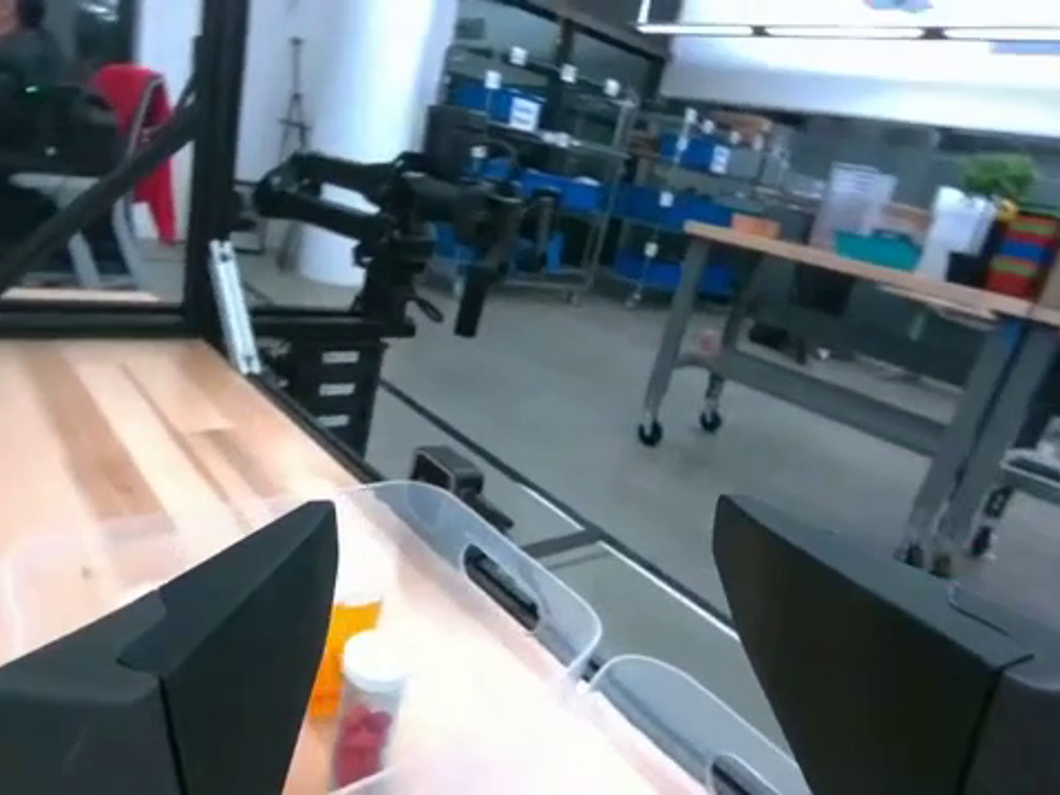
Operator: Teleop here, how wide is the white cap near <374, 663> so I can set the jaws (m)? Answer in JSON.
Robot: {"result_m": 0.024}
